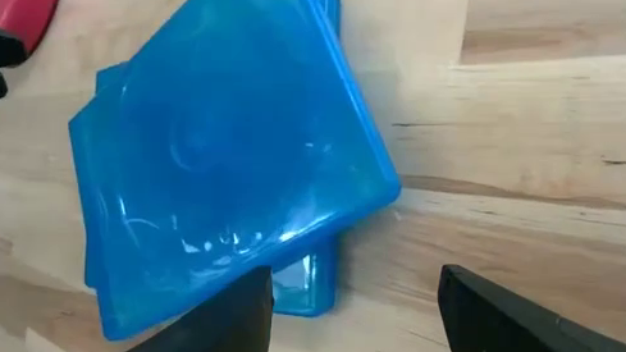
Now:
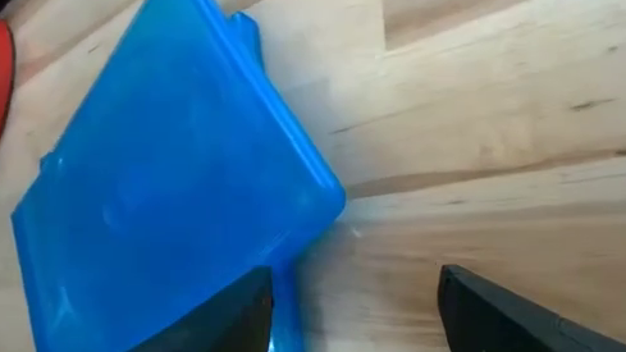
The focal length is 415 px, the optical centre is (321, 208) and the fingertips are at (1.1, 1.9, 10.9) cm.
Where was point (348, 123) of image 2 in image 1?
[411, 120]
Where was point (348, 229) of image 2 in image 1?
[391, 212]
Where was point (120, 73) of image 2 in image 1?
[201, 14]
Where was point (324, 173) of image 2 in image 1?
[387, 166]
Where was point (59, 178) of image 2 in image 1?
[122, 100]
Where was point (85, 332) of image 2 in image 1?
[139, 252]
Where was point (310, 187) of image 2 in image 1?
[370, 175]
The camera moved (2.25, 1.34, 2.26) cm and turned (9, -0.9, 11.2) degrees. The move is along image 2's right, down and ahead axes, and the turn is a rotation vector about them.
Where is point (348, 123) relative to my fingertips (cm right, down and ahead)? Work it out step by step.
In image 1: (411, 120)
Lens distortion: small
With the camera's turn undone = (411, 120) rotated by (-9, 0.9, -11.2) degrees = (403, 170)
Parallax in x = 403 - 348 = 55 px
Pixels from centre = 403 - 321 = 82 px
Depth = (focal length * move right - pixels from centre * move ahead) / parallax = (415 * 2.25 - 82 * 2.26) / 55 = (933.75 - 185.32) / 55 = 748.43 / 55 = 13.6 cm
Right of the camera = (x - centre x) * depth / focal length = (348 - 321) * 13.6 / 415 = 0.9 cm
Down from the camera = (y - centre y) * depth / focal length = (123 - 208) * 13.6 / 415 = -2.8 cm
Offset = (right, down, depth) - fingertips = (0.9, -2.8, 13.6) - (1.1, 1.9, 10.9) = (-0.2, -4.7, 2.7) cm
If I closed now, would that point be between the fingertips? no
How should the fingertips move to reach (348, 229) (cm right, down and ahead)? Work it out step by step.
In image 1: (391, 212)
Lens distortion: small
With the camera's turn undone = (391, 212) rotated by (-9, 0.9, -11.2) degrees = (404, 263)
Parallax in x = 404 - 348 = 56 px
Pixels from centre = 404 - 321 = 83 px
Depth = (focal length * move right - pixels from centre * move ahead) / parallax = (415 * 2.25 - 83 * 2.26) / 56 = (933.75 - 187.58) / 56 = 746.17 / 56 = 13.3 cm
Right of the camera = (x - centre x) * depth / focal length = (348 - 321) * 13.3 / 415 = 0.9 cm
Down from the camera = (y - centre y) * depth / focal length = (229 - 208) * 13.3 / 415 = 0.7 cm
Offset = (right, down, depth) - fingertips = (0.9, 0.7, 13.3) - (1.1, 1.9, 10.9) = (-0.2, -1.2, 2.4) cm
If I closed now, would that point be between the fingertips? no
